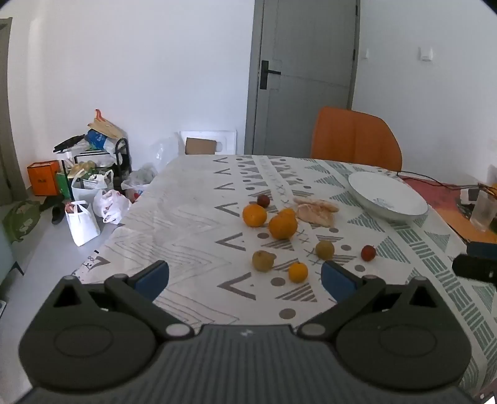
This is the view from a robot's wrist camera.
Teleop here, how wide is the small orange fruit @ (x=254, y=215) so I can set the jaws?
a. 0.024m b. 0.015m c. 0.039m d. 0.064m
c.
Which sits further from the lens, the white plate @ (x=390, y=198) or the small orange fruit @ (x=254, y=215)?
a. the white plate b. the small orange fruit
a.
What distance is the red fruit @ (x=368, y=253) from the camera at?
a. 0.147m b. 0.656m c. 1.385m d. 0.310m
d.
